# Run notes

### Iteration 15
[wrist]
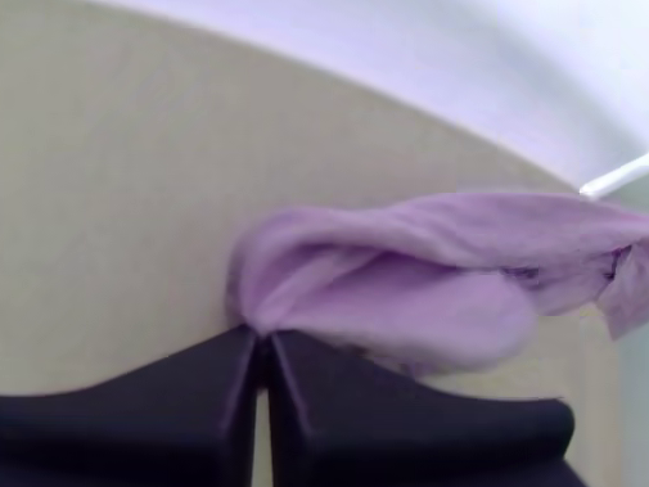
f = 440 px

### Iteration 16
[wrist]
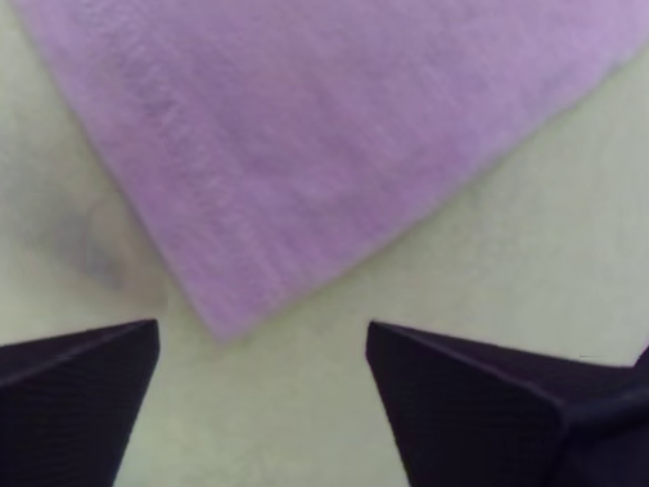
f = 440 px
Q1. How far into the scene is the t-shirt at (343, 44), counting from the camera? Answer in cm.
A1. The t-shirt at (343, 44) lies at roughly 11.7 centimeters from the camera.

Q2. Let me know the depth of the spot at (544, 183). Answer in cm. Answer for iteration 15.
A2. The picture puts the spot at (544, 183) at a depth of 70.2 centimeters.

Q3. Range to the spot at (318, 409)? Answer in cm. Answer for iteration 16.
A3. The distance from the camera to the spot at (318, 409) is 15.7 centimeters.

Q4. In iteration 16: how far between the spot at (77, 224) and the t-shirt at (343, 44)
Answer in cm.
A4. The actual distance between the spot at (77, 224) and the t-shirt at (343, 44) is close to 8.9 centimeters.

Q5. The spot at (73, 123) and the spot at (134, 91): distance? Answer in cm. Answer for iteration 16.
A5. Taking depth into account, the spot at (73, 123) and the spot at (134, 91) are 1.8 centimeters apart.

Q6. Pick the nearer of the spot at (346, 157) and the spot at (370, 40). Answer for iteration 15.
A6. Between the spot at (346, 157) and the spot at (370, 40), the one that comes first in depth is the spot at (346, 157).

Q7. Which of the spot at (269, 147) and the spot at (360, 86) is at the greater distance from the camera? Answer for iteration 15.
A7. For the spot at (269, 147) versus the spot at (360, 86), the deeper object is the spot at (360, 86).

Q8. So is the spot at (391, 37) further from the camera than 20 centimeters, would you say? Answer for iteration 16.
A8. no

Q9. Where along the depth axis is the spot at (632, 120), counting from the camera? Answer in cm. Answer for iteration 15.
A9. The depth at the spot at (632, 120) is 75.5 centimeters.

